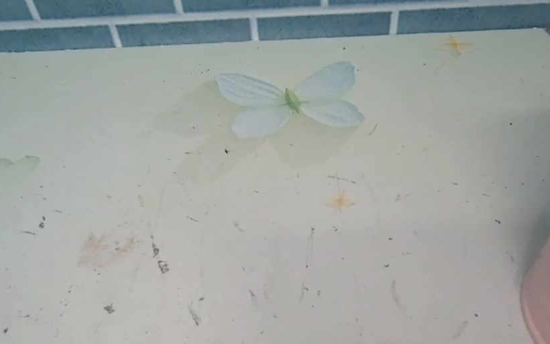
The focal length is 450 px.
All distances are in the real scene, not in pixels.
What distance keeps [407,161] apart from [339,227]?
70mm

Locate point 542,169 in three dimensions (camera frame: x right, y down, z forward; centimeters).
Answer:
(16.2, -0.1, 27.1)

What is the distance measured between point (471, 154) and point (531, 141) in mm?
43

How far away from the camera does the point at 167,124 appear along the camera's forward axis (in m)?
0.332

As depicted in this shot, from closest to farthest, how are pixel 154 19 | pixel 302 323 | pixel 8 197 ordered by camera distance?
pixel 302 323 < pixel 8 197 < pixel 154 19

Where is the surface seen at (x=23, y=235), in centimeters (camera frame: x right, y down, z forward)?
(-14.2, 3.5, 25.9)

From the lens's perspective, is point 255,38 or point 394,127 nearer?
point 394,127

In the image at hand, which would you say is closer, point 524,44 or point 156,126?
point 156,126

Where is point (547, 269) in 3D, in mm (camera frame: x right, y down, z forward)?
(116, 39, 182)

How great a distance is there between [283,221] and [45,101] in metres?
0.223

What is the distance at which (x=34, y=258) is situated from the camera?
0.245 meters

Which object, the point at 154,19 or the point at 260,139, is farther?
the point at 154,19

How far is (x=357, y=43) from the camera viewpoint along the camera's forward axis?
39.9cm

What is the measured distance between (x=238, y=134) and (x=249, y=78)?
67 mm

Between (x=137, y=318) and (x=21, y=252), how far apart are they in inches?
3.40

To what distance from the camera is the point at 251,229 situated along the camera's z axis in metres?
0.250

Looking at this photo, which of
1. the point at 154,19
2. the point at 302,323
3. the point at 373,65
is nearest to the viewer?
the point at 302,323

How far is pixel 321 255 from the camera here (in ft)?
0.760

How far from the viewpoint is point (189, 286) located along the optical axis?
0.222 metres

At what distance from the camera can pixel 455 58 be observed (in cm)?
37.2

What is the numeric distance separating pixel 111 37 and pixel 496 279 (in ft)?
1.288

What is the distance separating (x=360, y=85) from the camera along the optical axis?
35.4 centimetres

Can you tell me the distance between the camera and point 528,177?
0.266m
